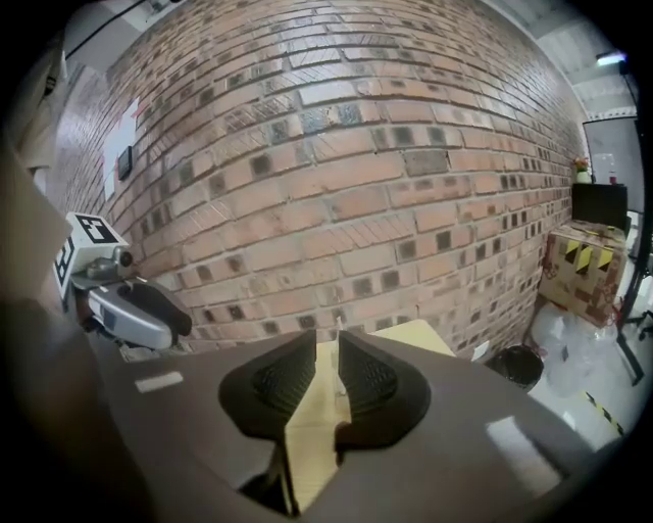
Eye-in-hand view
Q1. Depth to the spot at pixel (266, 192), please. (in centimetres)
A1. About 28.2cm.

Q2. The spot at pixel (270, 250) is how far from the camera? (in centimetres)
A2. 31.4cm.

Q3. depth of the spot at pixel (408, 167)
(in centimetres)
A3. Its depth is about 27.0cm.

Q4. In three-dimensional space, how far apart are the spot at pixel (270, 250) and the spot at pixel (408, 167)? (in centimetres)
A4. About 33.6cm, straight-line.

